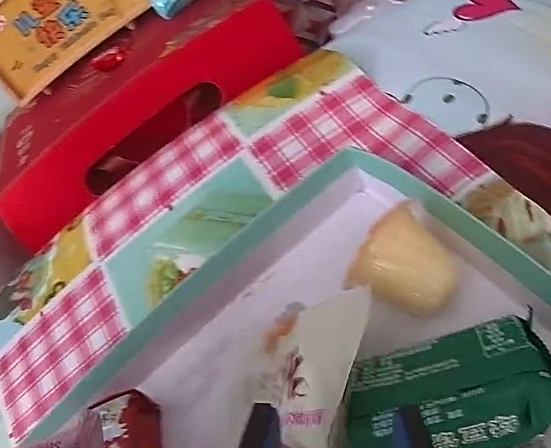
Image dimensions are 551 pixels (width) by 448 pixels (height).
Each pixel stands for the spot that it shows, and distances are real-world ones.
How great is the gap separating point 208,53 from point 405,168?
0.823 ft

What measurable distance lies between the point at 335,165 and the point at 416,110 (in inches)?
2.84

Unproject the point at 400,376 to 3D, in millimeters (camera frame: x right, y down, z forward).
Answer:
(44, 53, 152)

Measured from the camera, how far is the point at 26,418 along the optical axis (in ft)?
0.889

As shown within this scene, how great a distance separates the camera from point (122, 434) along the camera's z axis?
7.81 inches

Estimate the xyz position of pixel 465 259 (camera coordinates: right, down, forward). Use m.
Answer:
(0.084, 0.014, 0.194)

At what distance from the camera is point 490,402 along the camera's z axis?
0.126 meters

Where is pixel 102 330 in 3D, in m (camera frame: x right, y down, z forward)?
(-0.113, 0.065, 0.280)

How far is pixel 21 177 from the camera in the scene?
0.404m

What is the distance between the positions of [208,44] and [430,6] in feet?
0.655

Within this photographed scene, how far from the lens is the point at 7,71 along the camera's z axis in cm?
47.1

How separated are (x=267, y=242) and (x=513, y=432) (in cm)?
15.6

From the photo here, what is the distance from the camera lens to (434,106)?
0.265m

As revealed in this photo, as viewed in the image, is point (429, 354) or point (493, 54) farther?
point (493, 54)

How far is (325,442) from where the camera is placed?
13.3 cm

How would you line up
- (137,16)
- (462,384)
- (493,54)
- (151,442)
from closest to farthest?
(462,384), (151,442), (493,54), (137,16)

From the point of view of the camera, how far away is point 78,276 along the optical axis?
12.17 inches

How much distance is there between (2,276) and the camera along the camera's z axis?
1.351ft

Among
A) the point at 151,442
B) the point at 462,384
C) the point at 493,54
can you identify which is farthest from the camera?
the point at 493,54

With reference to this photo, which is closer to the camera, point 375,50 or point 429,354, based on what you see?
point 429,354

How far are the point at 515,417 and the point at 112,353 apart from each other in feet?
0.648

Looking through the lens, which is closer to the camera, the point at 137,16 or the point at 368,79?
the point at 368,79

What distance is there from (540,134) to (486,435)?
16.8 centimetres
